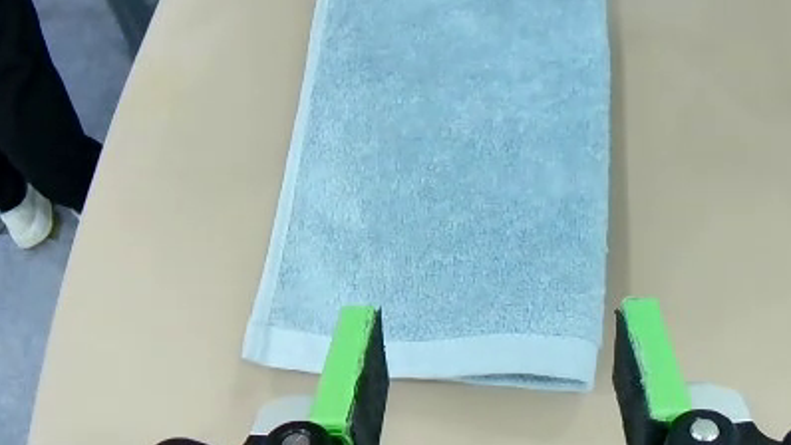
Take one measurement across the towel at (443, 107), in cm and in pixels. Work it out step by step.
Real size ≈ 17.2 cm
Opposite edges: (301, 97), (606, 119)
Size in the image = √((606 - 301)² + (119 - 97)²) = 306 px
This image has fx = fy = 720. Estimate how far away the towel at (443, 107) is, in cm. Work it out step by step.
Distance from the camera = focal length × real size / size in the image = 720 × 17.2 / 306 = 40.5 cm
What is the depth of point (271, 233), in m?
0.359
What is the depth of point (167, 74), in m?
0.414
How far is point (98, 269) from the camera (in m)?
0.349
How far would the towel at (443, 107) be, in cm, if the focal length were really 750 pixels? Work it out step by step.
Distance from the camera = focal length × real size / size in the image = 750 × 17.2 / 306 = 42.2 cm
